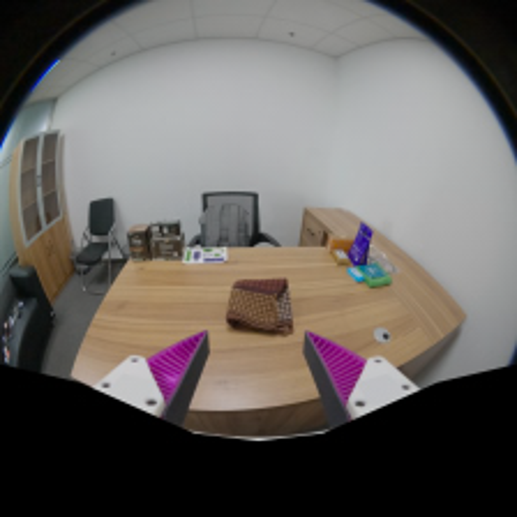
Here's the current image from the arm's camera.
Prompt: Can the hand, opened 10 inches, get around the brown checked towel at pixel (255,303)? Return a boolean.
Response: True

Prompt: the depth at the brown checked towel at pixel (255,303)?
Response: ~22.9 inches.

